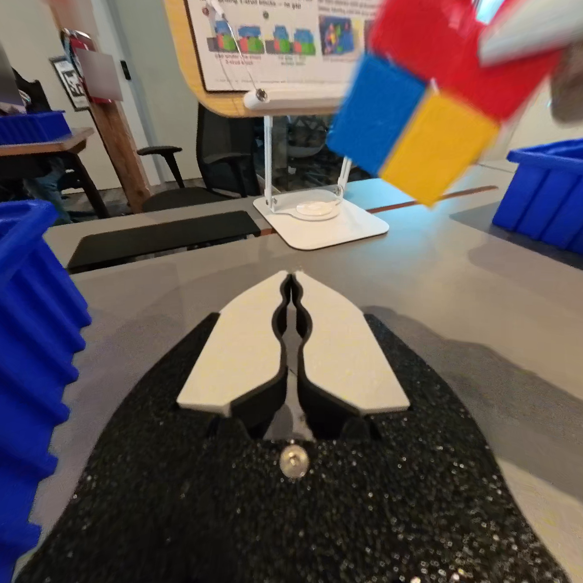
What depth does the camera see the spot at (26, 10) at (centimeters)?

211 centimeters

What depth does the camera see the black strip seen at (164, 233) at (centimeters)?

38 centimeters

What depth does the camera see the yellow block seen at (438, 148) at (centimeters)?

10 centimeters

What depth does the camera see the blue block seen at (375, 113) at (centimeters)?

11 centimeters

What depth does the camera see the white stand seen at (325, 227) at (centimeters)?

38 centimeters

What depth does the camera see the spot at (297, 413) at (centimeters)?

17 centimeters

